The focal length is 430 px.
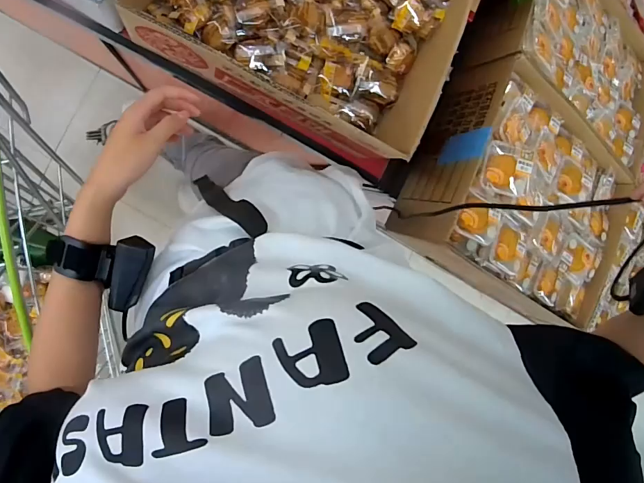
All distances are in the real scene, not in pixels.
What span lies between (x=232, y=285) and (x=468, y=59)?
0.580 meters

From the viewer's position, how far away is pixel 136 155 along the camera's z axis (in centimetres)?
34.5

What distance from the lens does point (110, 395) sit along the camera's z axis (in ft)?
0.705

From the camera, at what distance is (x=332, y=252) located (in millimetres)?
293

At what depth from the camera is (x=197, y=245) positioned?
0.374m

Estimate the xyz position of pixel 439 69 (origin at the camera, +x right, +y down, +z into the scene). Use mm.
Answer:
(158, -214, 503)

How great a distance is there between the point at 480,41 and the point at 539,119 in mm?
170

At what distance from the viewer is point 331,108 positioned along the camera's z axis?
0.598 metres

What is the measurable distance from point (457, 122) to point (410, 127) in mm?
113

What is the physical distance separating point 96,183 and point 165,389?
21.0 cm

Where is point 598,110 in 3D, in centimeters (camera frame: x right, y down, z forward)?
(49.8, -20.2, 61.2)

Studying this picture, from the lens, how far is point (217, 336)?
0.776 feet

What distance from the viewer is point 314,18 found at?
51.7 cm

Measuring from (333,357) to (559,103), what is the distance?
1.903 feet

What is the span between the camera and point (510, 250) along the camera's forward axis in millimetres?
552

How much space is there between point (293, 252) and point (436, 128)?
444 millimetres

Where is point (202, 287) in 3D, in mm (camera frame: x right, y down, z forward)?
(-85, 34, 300)

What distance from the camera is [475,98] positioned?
567mm
